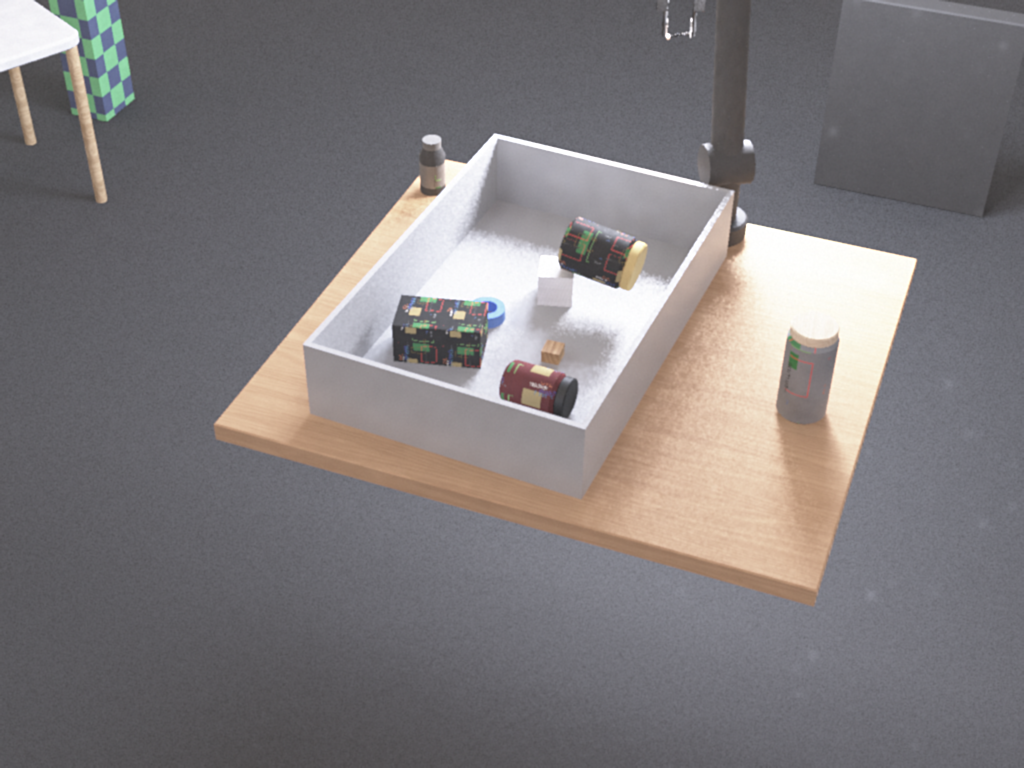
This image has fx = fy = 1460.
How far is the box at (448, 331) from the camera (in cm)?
205.9
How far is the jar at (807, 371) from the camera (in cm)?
203.4
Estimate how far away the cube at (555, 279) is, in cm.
215.7
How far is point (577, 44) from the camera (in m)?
4.432
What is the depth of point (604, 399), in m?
1.842
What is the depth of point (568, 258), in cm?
211.7
